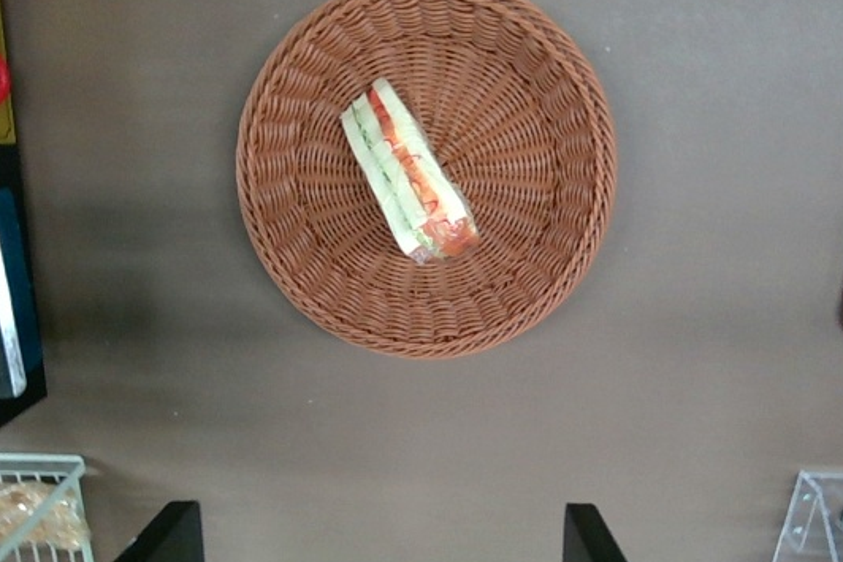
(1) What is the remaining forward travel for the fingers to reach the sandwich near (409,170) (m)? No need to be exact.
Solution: 0.29 m in the pointing direction.
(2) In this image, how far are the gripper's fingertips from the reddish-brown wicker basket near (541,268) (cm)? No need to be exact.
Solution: Looks like 38 cm.
